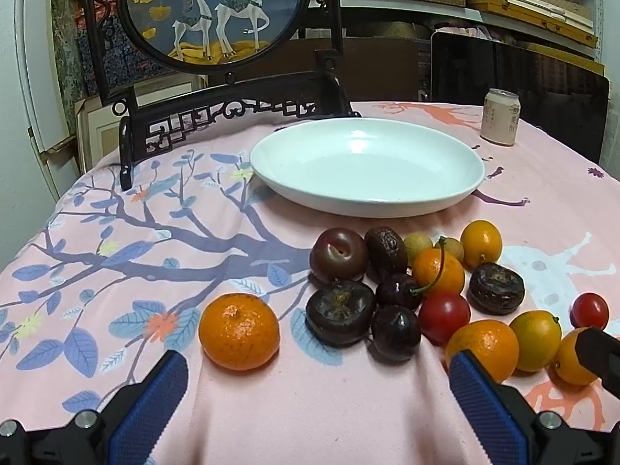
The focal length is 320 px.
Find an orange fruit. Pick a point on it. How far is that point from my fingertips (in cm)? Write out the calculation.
Where the fingertips would meet: at (316, 343), depth ≈ 13.1 cm
Orange fruit: at (239, 328), depth ≈ 16.2 cm
Ahead = object depth - fingertip depth = 16.2 - 13.1 = 3.1 cm
Right of the fingertips ≈ -4.0 cm
Down from the fingertips ≈ 0.1 cm
Total distance = sqrt(ahead^2 + right^2 + down^2) = sqrt(3.1^2 + (-4.0)^2 + 0.1^2) = 5.1 cm
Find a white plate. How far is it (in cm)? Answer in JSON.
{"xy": [347, 167], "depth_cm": 36.9}
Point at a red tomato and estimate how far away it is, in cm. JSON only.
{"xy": [446, 311], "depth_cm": 17.1}
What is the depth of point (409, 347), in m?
0.16
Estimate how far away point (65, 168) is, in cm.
108.0
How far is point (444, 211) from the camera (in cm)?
29.2
